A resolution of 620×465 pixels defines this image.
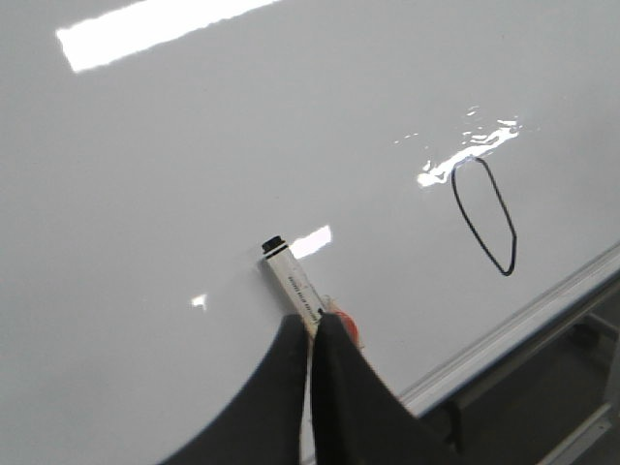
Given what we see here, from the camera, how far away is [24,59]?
0.256 m

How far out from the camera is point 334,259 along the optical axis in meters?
0.303

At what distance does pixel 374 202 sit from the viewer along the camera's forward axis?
1.039 ft

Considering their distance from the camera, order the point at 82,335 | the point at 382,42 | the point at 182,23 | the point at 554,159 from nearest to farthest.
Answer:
the point at 82,335
the point at 182,23
the point at 382,42
the point at 554,159

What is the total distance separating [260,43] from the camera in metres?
0.302

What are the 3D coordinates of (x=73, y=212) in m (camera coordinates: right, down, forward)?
(-0.127, 0.000, 0.258)

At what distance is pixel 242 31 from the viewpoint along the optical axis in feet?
0.978

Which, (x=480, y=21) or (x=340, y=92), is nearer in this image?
(x=340, y=92)

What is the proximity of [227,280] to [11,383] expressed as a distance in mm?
117

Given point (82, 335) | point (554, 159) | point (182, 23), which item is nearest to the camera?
point (82, 335)

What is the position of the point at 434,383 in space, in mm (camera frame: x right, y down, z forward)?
(81, 110, 312)

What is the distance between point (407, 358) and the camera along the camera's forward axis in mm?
309

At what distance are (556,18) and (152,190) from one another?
339 millimetres

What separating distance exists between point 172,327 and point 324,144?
0.473ft

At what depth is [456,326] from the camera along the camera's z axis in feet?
1.062

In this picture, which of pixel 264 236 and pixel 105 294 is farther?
pixel 264 236

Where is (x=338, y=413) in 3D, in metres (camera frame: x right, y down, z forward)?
(0.005, 0.033, 0.079)

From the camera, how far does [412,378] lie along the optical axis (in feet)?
1.013

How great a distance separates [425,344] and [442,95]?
0.174 meters

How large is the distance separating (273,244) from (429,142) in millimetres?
136

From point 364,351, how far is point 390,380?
0.026 meters

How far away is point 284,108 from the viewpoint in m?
0.303

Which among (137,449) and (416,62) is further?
(416,62)
